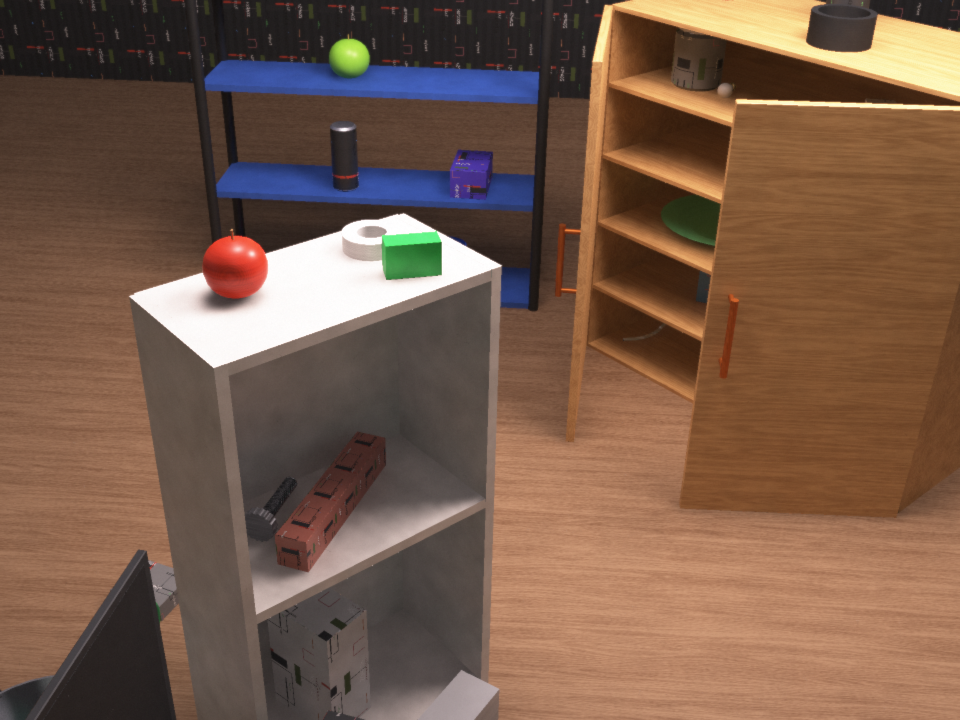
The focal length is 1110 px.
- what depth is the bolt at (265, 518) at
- approx. 1.19 m
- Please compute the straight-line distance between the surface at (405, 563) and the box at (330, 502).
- approx. 0.32 m
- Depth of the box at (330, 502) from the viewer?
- approx. 1.20 m
